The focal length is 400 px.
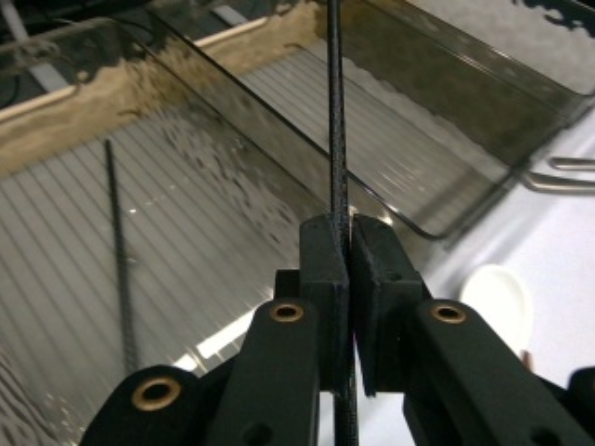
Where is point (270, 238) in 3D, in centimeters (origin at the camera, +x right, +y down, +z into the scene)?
(-1.7, 1.0, 26.3)

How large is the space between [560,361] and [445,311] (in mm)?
224

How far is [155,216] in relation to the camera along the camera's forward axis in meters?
0.27

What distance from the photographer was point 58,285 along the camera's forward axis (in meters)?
0.24

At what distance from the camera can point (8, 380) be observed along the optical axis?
190mm

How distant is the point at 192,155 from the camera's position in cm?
28.9

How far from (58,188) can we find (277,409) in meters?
0.28

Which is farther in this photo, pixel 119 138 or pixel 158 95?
pixel 119 138

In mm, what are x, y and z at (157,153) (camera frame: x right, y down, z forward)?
(-105, -52, 302)

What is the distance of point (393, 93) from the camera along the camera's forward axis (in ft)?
1.18

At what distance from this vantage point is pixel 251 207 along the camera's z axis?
0.849 feet

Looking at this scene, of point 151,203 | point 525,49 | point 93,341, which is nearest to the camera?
point 93,341

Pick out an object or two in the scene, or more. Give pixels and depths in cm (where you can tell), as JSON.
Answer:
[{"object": "black chopstick", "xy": [337, 131]}, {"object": "smoky translucent plastic bin", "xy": [52, 270], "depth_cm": 24.2}]

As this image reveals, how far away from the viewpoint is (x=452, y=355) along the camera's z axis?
0.06m

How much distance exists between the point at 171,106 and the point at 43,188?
10.4 centimetres

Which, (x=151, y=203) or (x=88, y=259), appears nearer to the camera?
(x=88, y=259)

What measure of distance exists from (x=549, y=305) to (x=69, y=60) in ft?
1.18

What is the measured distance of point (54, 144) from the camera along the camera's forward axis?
11.48 inches
